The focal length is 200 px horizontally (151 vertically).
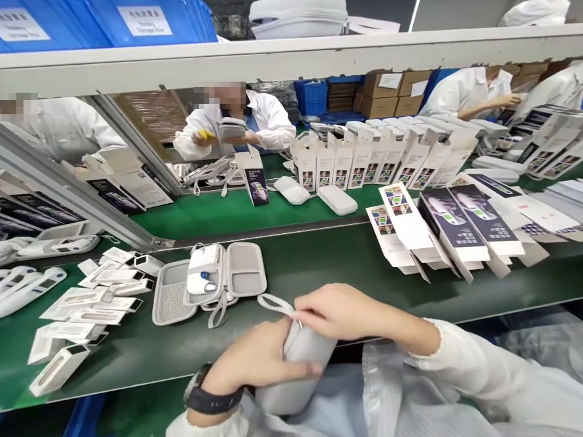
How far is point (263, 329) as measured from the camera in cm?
32.1

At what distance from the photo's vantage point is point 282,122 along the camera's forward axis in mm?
880

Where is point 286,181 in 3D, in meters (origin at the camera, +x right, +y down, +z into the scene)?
(-0.013, -0.175, 0.728)

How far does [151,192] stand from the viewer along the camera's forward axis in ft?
2.46

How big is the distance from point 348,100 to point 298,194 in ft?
10.24

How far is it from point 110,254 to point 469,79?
1620 mm

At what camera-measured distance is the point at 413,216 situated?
0.40 m

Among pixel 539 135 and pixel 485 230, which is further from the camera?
pixel 539 135

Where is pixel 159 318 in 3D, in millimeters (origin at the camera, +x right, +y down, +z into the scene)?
(-261, 264, 437)

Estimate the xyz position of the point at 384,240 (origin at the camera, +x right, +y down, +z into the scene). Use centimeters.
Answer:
(22.0, 6.8, 46.3)

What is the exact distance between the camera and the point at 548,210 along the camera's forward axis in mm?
412

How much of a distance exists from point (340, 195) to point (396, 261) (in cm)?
34.3

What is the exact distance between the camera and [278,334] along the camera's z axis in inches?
12.45

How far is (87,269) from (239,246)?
369mm

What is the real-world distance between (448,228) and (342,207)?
1.004 ft

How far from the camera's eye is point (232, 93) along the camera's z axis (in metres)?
0.79

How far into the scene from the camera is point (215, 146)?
102.0 centimetres

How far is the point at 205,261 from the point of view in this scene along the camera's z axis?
48.2 cm

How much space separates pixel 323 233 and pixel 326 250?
0.217 ft
